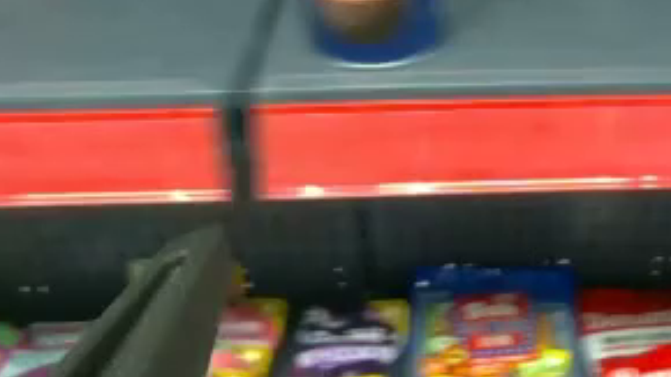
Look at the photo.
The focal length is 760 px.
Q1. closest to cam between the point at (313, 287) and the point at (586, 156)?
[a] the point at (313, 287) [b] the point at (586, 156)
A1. b

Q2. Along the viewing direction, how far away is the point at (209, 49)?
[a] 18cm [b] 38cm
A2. b

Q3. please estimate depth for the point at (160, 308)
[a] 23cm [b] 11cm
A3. b

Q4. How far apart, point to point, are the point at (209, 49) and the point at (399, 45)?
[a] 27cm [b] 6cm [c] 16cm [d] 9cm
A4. d

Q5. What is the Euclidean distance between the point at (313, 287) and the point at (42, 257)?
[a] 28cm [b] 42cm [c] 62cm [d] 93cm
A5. a

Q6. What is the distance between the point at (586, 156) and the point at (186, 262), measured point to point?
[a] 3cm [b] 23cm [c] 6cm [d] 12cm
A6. b

